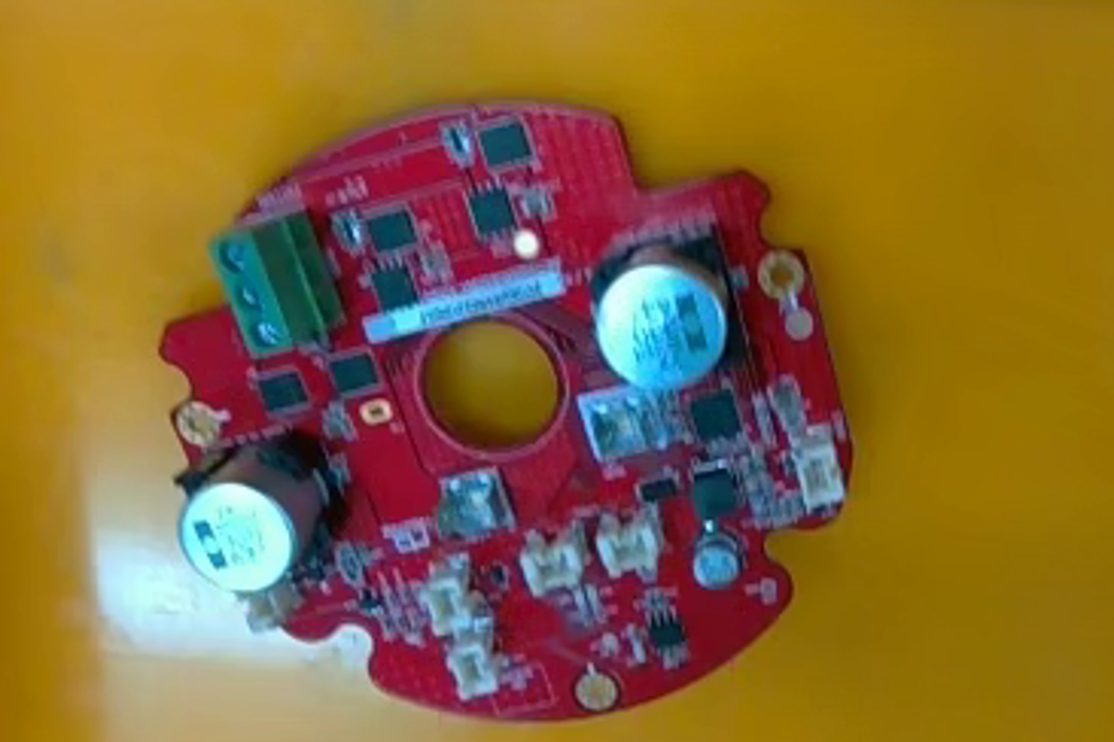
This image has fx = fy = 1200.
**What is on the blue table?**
The table is yellow-orange, not blue; a circuit board is on it.

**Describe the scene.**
A roughly round red circuit board with a hole in the middle lies on a yellow-orange surface. It carries two large cylindrical parts with silver tops, a green terminal connector, several small white connectors and various black chips. The image is slightly blurry, and there is a bright reflection on the surface at the lower left.

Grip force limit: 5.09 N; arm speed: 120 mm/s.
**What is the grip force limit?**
5.09 N

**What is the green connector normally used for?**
Connecting wires to the board

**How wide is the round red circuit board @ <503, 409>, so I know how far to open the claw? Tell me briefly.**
Approximately 9.1 cm.

